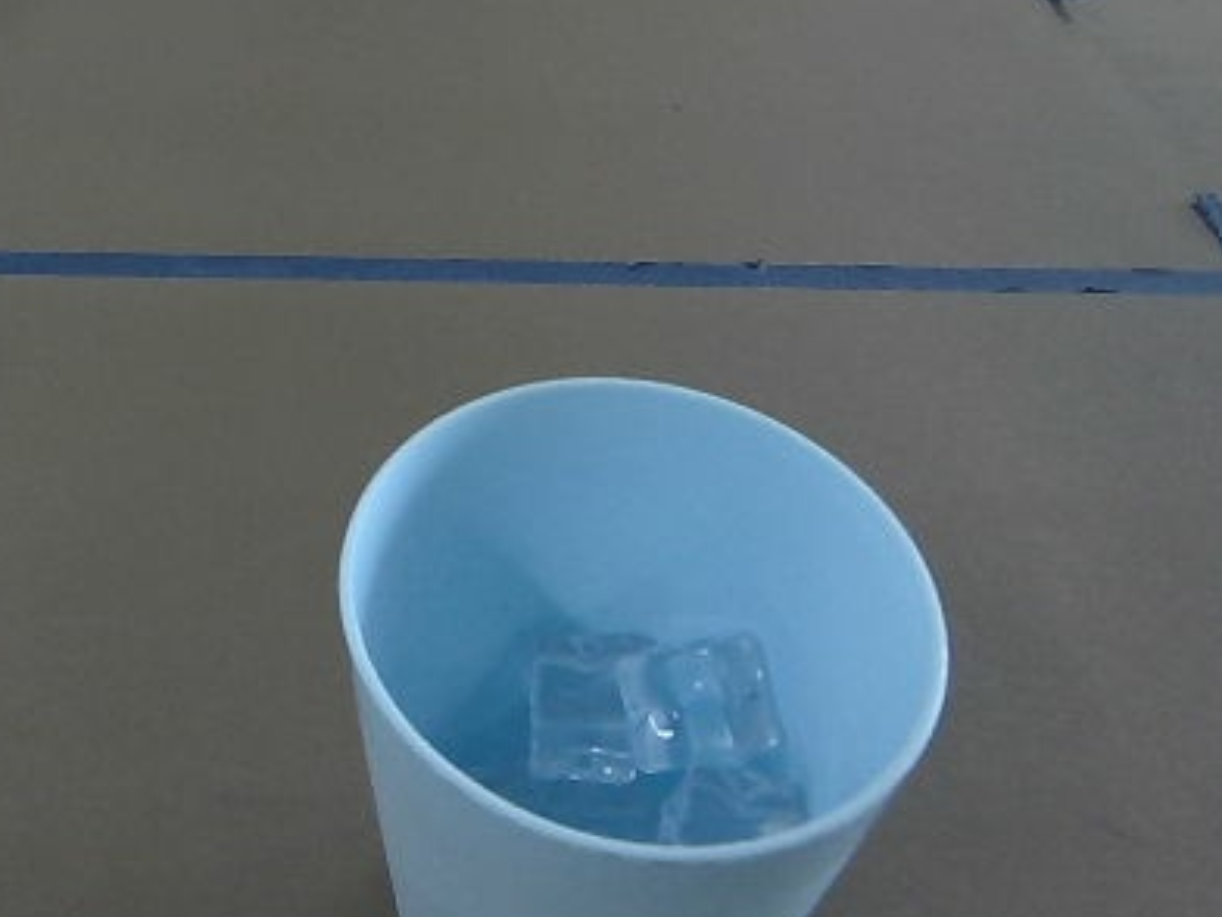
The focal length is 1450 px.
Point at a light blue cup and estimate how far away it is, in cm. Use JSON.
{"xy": [600, 503], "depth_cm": 22.2}
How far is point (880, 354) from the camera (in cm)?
35.4
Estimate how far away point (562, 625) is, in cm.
23.3
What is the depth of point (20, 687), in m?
0.271
